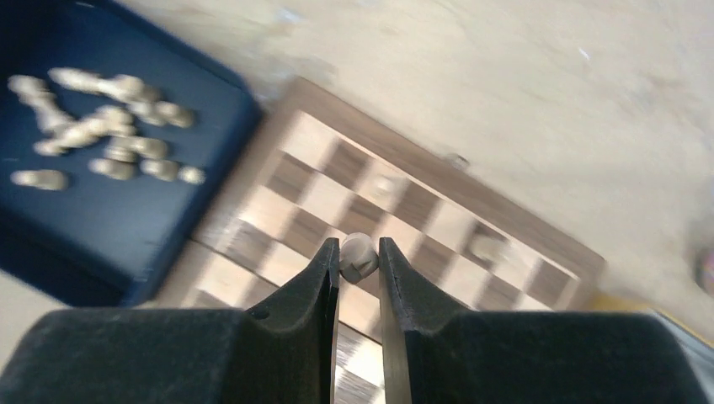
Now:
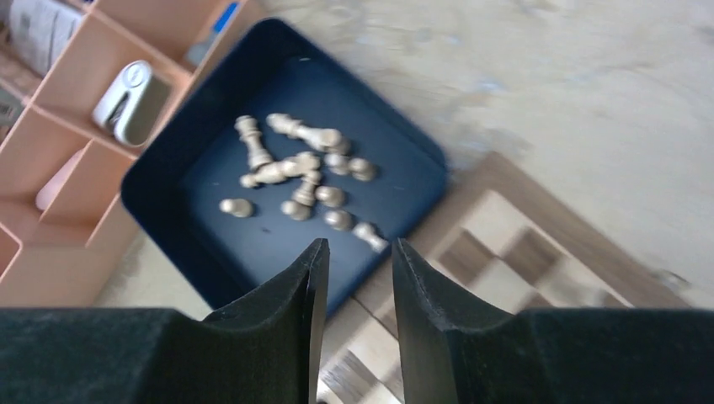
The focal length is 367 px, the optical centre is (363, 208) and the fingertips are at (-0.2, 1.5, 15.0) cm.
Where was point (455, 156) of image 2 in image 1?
[267, 87]
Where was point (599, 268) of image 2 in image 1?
[401, 162]
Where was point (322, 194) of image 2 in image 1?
[136, 145]
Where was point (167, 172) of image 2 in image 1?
out of view
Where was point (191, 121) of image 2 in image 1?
out of view
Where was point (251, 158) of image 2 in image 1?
[43, 122]
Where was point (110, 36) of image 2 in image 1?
out of view
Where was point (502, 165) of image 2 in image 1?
[308, 87]
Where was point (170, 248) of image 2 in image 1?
out of view
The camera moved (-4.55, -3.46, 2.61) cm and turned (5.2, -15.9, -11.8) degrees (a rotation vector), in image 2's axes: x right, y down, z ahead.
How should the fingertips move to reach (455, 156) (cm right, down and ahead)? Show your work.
Match in image 1: (267, 87)
Lens distortion: small
Without the rotation = (267, 87) rotated by (-5.2, 15.9, 11.8) degrees = (393, 119)
Shift in x = 393 - 455 = -62 px
Pixels from centre = 393 - 363 = 30 px
Depth = (focal length * move right - pixels from centre * move ahead) / shift = (367 * (-4.55) - 30 * 2.61) / (-62) = (-1669.85 - 78.3) / (-62) = -1748.15 / (-62) = 28.2 cm
Right of the camera = (x - centre x) * depth / focal length = (455 - 363) * 28.2 / 367 = 7.1 cm
Down from the camera = (y - centre y) * depth / focal length = (156 - 208) * 28.2 / 367 = -4.0 cm
From the fingertips = (right, down, depth) - fingertips = (7.1, -4.0, 28.2) - (-0.2, 1.5, 15.0) = (7.3, -5.5, 13.2) cm
If I closed now, would that point be between the fingertips? no
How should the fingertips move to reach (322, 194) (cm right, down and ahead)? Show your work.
Match in image 1: (136, 145)
Lens distortion: small
Without the rotation = (136, 145) rotated by (-5.2, 15.9, 11.8) degrees = (272, 154)
Shift in x = 272 - 322 = -50 px
Pixels from centre = 272 - 363 = -91 px
Depth = (focal length * move right - pixels from centre * move ahead) / shift = (367 * (-4.55) - (-91) * 2.61) / (-50) = (-1669.85 - (-237.51)) / (-50) = -1432.34 / (-50) = 28.6 cm
Right of the camera = (x - centre x) * depth / focal length = (322 - 363) * 28.6 / 367 = -3.2 cm
Down from the camera = (y - centre y) * depth / focal length = (194 - 208) * 28.6 / 367 = -1.1 cm
From the fingertips = (right, down, depth) - fingertips = (-3.2, -1.1, 28.6) - (-0.2, 1.5, 15.0) = (-3.0, -2.6, 13.6) cm
If I closed now, would that point be between the fingertips? no
